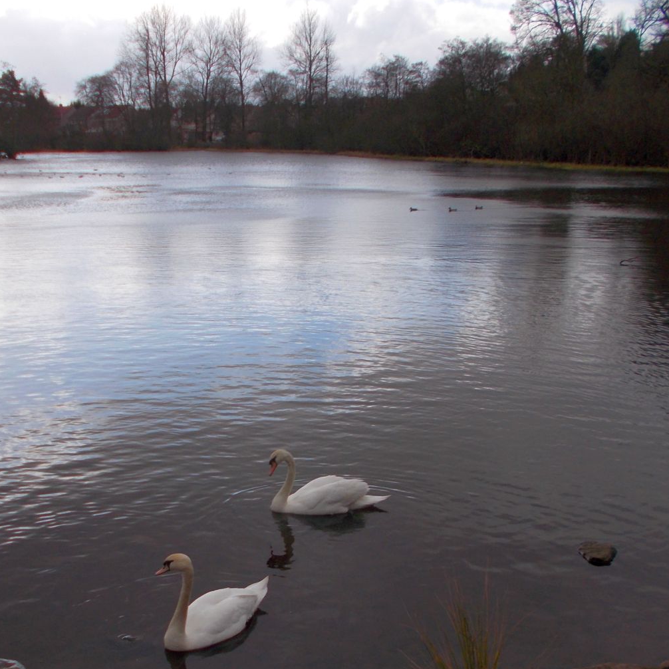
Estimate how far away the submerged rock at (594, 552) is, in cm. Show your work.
Opposite edges: (578, 551), (617, 554)
True size ≈ 27.9 cm
Size in pixels = sqrt((617 - 578)^2 + (554 - 551)^2) = 39 px
Focal length ≈ 800 px
Distance = focal length * true size / size in pixels = 800 * 27.9 / 39 = 572.3 cm
